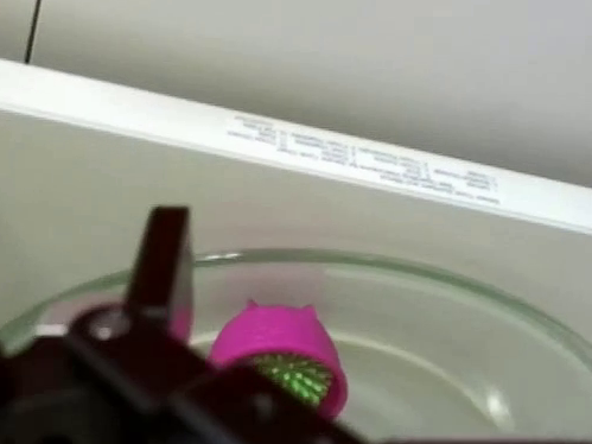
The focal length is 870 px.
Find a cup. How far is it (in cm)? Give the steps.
Position in the image: (277, 334)
Edge pixels: (229, 320), (345, 374)
Span in pixels = √((345 − 229)² + (374 − 320)²) = 128 px
Real span ≈ 5.3 cm
Distance = focal length × real span / span in pixels = 870 × 5.3 / 128 = 36.0 cm
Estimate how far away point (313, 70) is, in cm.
39.4
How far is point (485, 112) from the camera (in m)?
0.40
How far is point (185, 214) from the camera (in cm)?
14.8
